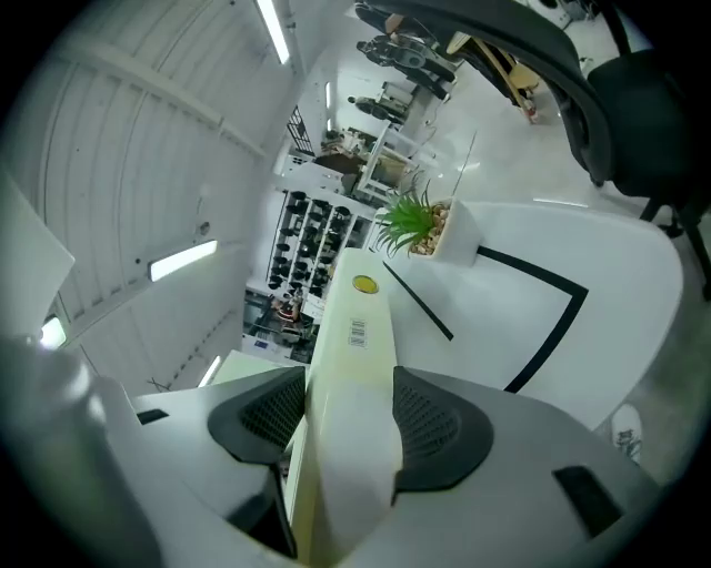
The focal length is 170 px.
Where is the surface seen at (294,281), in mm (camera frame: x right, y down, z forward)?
(-1141, -101, 3251)

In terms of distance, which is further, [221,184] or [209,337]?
[209,337]

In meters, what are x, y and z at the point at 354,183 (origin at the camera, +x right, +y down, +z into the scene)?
(0.058, -2.176, 3.227)

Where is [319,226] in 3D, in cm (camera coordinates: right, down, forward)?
(-60.5, -109.8, 297.0)

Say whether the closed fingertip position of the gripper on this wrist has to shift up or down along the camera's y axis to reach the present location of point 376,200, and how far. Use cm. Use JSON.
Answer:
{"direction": "up", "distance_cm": 173.6}

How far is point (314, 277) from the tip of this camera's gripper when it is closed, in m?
3.24

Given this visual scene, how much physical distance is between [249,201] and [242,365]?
150.60 inches

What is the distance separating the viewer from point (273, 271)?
3125 millimetres

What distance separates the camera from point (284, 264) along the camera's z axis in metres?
3.15

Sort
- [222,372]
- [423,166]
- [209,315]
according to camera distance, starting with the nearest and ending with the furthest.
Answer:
[222,372] < [423,166] < [209,315]

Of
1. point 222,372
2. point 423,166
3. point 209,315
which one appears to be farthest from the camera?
point 209,315

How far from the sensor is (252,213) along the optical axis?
10.437ft

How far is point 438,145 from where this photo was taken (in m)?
1.76

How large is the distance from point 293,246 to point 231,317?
2.73 meters

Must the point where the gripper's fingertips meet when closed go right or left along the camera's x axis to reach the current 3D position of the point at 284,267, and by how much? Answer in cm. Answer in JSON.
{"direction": "left", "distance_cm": 131.9}

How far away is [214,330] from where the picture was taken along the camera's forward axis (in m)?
3.24

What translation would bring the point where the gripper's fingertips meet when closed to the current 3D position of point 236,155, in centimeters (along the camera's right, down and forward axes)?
(-193.0, -223.6, 193.8)

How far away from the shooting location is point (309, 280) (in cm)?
329.8

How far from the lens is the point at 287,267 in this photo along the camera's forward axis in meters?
3.19

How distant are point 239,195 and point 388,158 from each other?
9.440ft

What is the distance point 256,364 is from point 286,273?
298.9 centimetres

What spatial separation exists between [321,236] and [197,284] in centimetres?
239.3

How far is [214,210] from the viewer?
218.0cm

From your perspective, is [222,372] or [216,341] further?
[216,341]

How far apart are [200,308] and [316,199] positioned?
2.98 meters

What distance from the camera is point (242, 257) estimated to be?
359.5 cm
